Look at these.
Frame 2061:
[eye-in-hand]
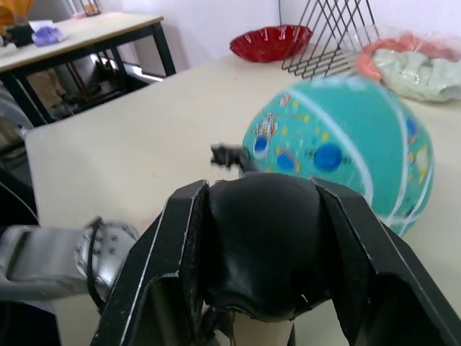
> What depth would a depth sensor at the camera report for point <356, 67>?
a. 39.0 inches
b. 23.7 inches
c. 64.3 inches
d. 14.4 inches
b
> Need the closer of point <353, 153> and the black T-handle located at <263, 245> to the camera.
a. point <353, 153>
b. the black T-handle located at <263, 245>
b
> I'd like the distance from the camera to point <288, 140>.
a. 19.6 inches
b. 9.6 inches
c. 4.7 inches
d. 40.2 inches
b
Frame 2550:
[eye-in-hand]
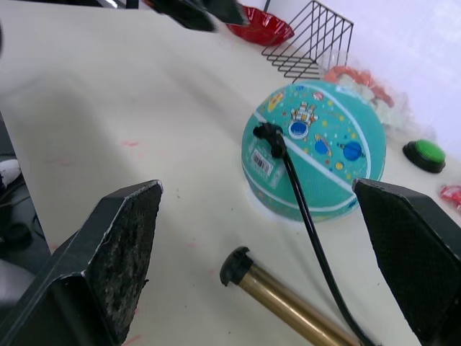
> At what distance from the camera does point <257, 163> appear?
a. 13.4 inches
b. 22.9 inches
a
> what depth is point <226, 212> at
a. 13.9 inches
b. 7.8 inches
a
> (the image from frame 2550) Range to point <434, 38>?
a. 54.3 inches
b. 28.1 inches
b
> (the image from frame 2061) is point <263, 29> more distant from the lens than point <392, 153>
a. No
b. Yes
b
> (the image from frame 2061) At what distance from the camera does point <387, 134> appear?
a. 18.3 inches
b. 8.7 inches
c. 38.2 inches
b
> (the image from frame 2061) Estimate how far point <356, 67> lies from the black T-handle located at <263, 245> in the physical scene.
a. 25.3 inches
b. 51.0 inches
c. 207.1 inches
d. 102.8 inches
a
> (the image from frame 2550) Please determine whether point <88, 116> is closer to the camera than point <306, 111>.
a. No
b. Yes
a
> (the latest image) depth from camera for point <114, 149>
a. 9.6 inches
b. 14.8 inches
b
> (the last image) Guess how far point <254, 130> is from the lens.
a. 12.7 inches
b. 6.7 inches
a
